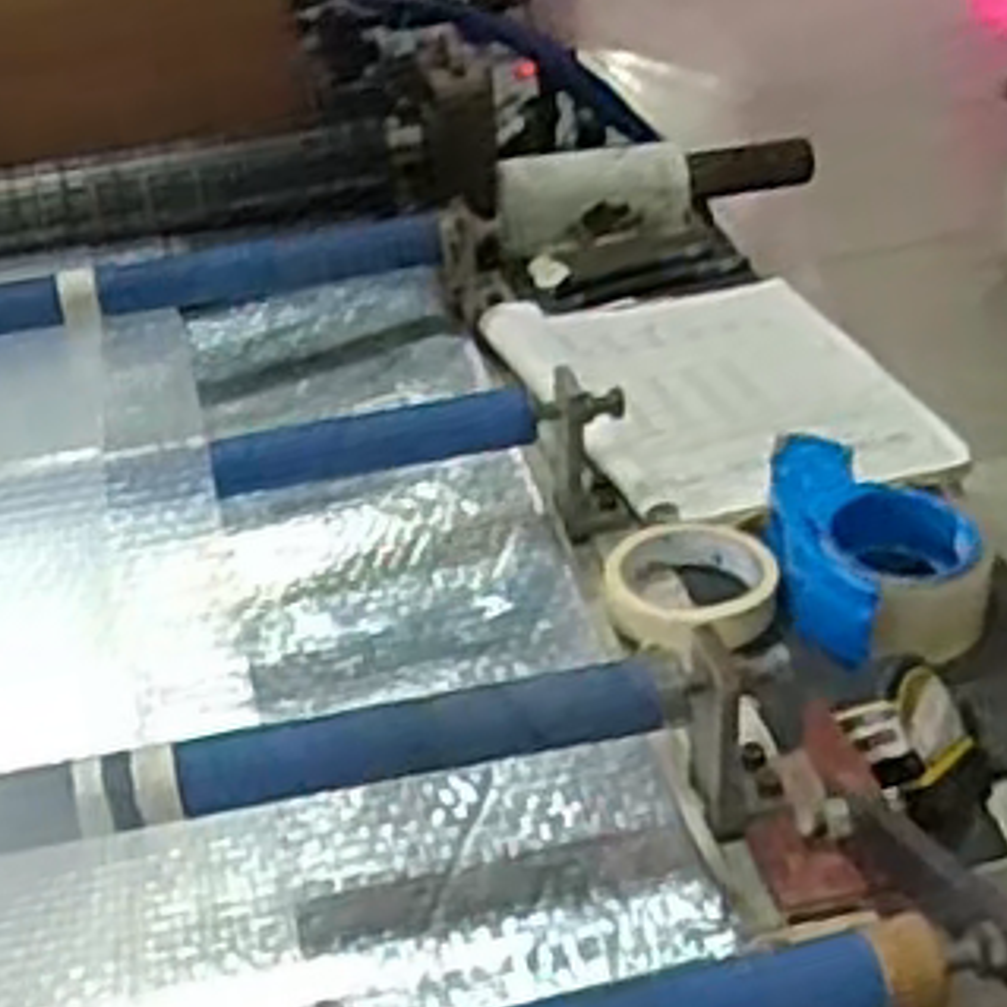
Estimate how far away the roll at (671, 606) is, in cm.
99.7
